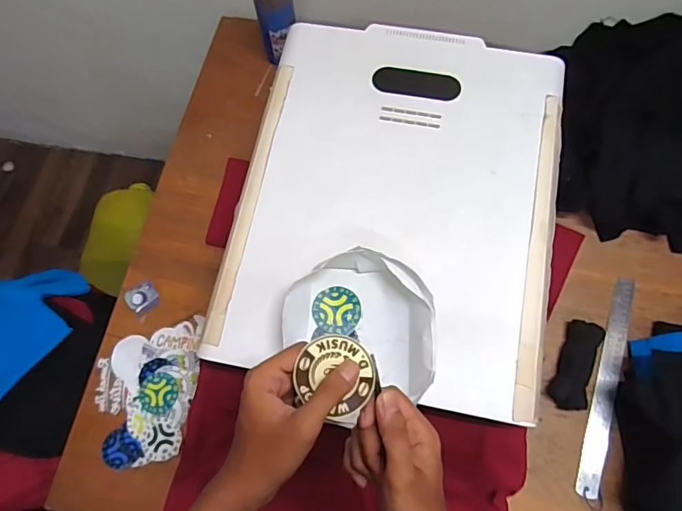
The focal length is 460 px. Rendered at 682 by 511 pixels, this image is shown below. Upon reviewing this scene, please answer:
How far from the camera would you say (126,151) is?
5.766ft

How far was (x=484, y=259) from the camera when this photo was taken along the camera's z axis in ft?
1.875

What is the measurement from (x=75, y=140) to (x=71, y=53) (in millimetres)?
312

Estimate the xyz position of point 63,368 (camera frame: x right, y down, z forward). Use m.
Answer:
(-0.518, 0.211, 0.870)

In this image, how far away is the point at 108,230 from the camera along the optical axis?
1434mm

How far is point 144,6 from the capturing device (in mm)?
1629

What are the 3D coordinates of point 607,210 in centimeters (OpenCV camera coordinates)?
(41.8, -7.1, 72.9)

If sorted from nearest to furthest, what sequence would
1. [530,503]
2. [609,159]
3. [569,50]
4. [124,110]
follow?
1. [530,503]
2. [609,159]
3. [569,50]
4. [124,110]

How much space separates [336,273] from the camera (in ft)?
1.851

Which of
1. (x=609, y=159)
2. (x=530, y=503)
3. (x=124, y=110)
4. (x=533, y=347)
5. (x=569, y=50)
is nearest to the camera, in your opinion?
(x=533, y=347)

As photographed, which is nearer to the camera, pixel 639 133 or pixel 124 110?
pixel 639 133

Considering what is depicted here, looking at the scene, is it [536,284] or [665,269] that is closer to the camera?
[536,284]

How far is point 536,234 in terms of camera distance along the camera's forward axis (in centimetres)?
57.6

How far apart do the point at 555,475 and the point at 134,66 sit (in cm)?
179.2

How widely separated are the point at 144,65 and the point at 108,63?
11.9cm

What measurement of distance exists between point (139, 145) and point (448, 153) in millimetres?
1508

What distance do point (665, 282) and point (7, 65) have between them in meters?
2.014

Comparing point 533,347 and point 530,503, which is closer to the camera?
point 533,347

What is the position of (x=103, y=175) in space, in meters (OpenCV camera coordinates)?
(-0.873, -0.297, 1.713)

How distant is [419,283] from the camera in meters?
0.520

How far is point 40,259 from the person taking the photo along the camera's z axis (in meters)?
1.646

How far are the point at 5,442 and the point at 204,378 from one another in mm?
463

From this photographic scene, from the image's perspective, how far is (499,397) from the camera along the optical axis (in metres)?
0.521
